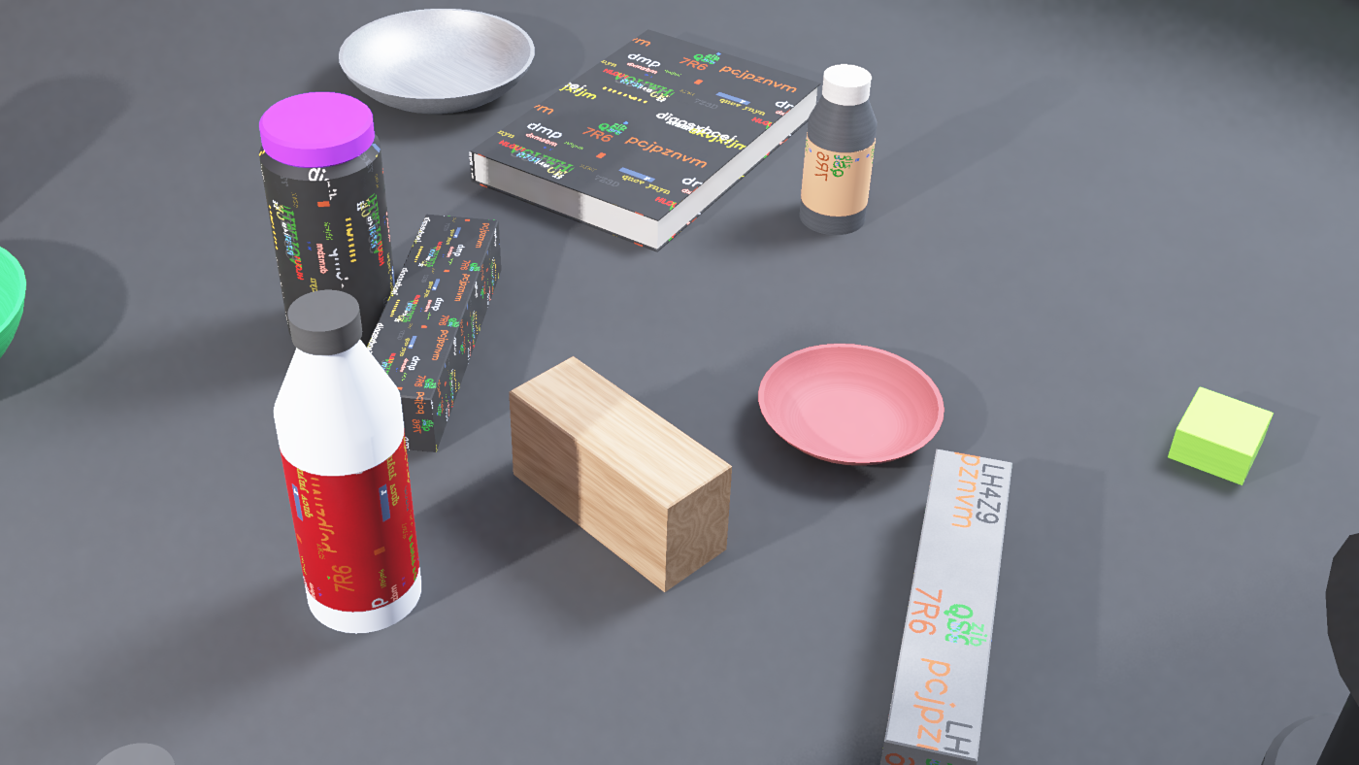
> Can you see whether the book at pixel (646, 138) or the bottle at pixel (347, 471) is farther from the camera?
the book
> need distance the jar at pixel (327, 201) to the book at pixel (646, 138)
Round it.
30 centimetres
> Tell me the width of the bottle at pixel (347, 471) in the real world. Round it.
5 centimetres
